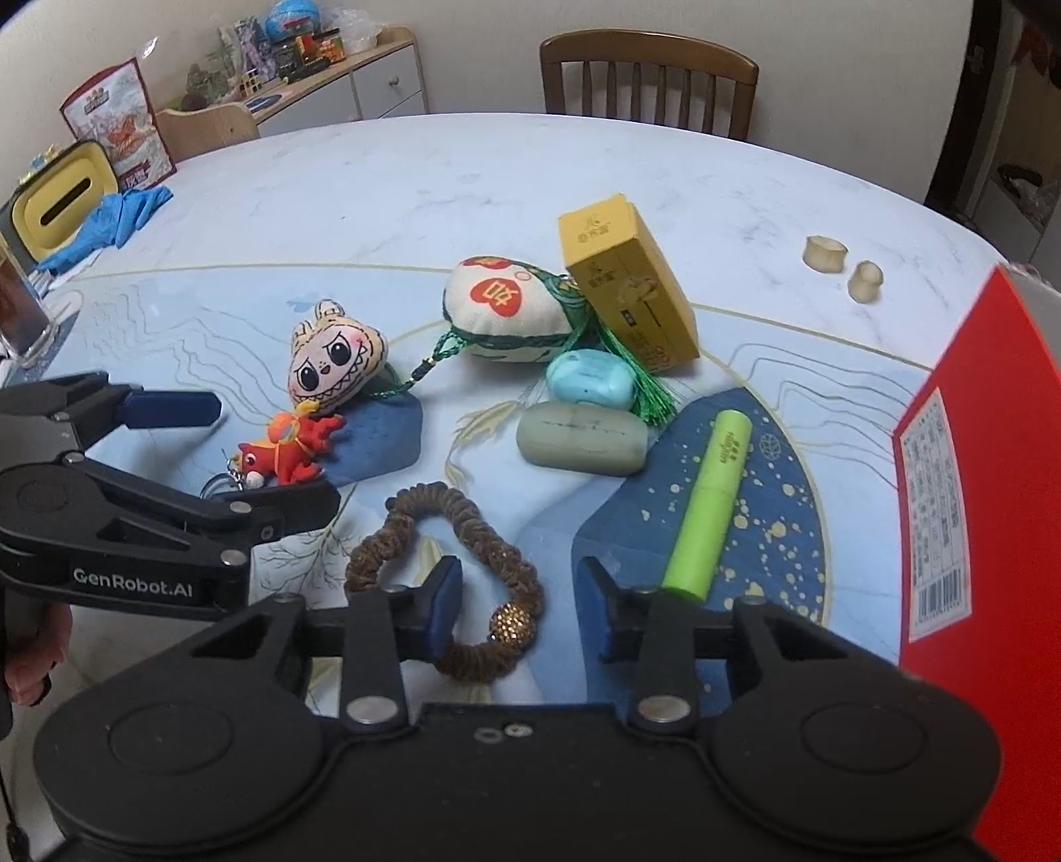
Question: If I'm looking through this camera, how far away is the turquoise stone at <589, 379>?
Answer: 19.9 cm

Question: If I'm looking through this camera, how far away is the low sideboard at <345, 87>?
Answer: 71.0 cm

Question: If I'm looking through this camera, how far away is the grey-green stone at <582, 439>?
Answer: 19.1 cm

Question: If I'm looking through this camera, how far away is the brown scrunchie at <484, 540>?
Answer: 17.1 cm

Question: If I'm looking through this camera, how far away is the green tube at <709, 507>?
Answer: 17.0 cm

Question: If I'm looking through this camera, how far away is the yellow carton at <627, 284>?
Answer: 18.4 cm

